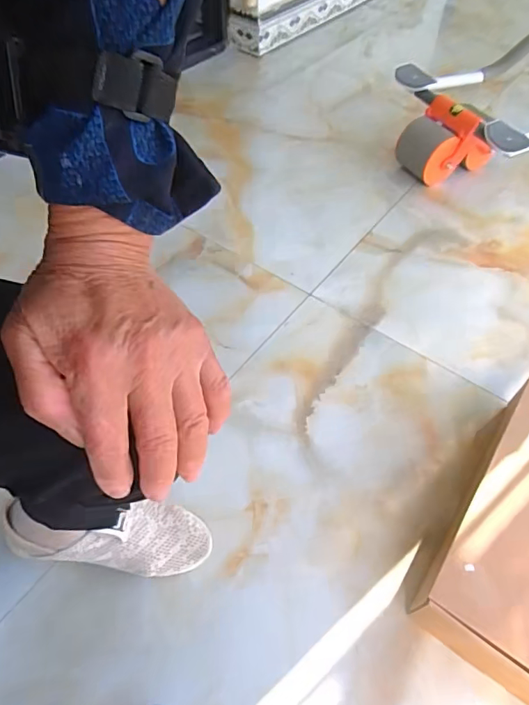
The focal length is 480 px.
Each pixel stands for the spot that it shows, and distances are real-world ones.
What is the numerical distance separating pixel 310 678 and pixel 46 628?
0.944ft

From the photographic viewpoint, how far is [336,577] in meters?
0.555

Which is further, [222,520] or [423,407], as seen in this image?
[423,407]

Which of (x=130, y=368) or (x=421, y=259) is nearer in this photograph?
(x=130, y=368)

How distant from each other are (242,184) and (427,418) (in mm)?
649

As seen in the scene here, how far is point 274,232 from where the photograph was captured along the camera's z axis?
930 millimetres

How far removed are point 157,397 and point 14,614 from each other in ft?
1.494

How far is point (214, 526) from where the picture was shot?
0.592 metres

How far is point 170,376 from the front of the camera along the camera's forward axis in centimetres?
23.3

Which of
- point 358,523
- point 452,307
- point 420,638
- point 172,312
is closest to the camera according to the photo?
point 172,312

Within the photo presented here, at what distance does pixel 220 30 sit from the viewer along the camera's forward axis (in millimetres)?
1342

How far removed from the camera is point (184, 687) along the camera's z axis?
0.495 m

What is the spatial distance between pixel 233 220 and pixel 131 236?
72.1cm

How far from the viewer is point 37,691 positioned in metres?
0.490

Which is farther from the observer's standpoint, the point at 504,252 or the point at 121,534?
the point at 504,252

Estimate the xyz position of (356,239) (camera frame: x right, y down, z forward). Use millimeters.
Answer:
(182, -220, 929)

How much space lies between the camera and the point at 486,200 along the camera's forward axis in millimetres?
1019

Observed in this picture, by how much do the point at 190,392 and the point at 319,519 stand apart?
42.7 cm

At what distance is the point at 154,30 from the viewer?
0.208m

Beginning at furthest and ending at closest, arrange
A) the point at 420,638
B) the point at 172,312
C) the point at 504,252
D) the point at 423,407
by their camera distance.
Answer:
1. the point at 504,252
2. the point at 423,407
3. the point at 420,638
4. the point at 172,312

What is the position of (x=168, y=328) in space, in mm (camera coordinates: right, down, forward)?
(-46, -11, 237)

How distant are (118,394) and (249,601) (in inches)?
16.61

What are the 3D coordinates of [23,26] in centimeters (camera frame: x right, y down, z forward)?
(-10.1, -13.8, 21.2)
